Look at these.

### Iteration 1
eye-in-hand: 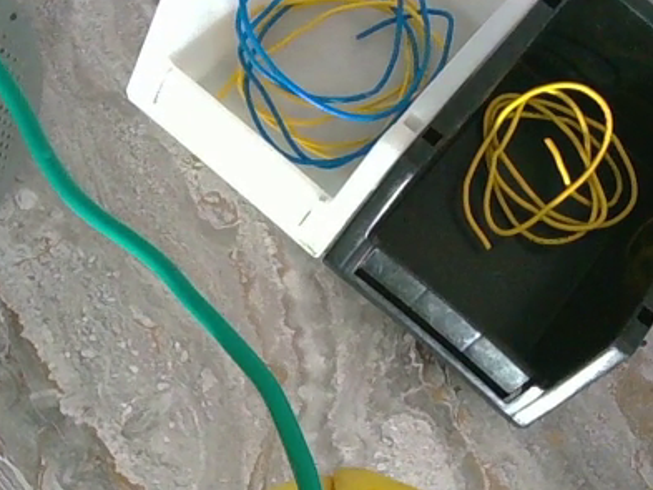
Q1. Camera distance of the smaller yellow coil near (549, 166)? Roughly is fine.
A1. About 14 inches

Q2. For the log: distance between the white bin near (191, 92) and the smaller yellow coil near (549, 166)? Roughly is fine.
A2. About 8 inches

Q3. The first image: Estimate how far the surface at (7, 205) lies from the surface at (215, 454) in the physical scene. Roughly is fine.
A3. About 6 inches


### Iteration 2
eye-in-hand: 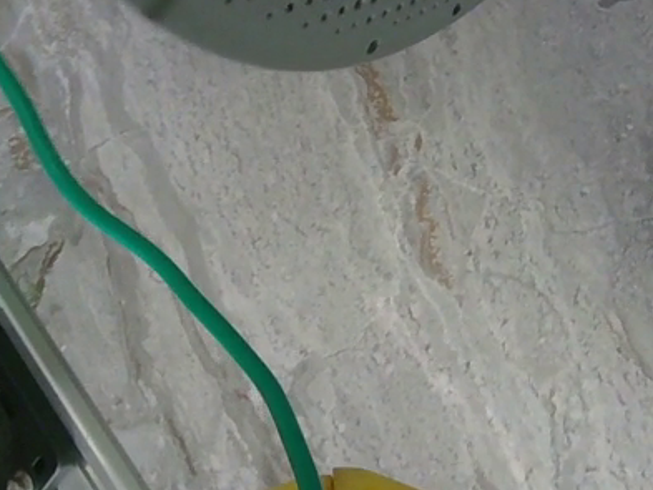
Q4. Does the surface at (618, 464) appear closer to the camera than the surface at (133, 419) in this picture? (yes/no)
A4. Yes

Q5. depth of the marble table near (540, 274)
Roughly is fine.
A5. About 7 inches

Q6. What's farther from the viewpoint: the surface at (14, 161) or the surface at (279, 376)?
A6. The surface at (14, 161)

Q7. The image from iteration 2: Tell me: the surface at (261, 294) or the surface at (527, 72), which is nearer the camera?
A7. The surface at (527, 72)

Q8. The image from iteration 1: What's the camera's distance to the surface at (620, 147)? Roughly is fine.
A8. About 13 inches

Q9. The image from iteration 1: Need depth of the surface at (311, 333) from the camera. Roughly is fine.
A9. About 13 inches

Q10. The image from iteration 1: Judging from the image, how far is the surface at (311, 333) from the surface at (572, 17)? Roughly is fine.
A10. About 8 inches

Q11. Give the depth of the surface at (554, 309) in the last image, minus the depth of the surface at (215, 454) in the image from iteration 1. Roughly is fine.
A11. -5 inches

